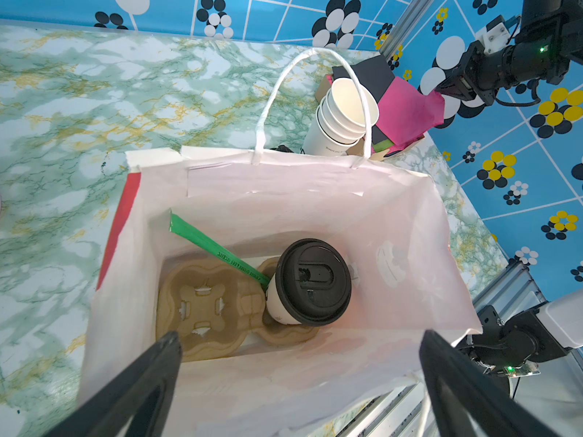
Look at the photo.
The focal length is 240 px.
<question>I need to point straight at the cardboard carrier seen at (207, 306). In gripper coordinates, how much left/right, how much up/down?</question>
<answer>120 millimetres to the left; 175 millimetres down</answer>
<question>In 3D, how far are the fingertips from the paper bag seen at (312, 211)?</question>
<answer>163 millimetres</answer>
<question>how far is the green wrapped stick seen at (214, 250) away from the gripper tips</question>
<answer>150 millimetres</answer>
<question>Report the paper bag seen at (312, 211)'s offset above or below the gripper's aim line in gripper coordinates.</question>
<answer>32 millimetres down</answer>
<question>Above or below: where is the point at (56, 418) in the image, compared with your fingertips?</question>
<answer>below</answer>
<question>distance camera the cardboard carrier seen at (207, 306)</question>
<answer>327 millimetres</answer>
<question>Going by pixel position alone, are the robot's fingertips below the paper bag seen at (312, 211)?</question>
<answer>yes</answer>
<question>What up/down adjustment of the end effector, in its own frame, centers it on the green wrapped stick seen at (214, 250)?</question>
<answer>48 millimetres down</answer>
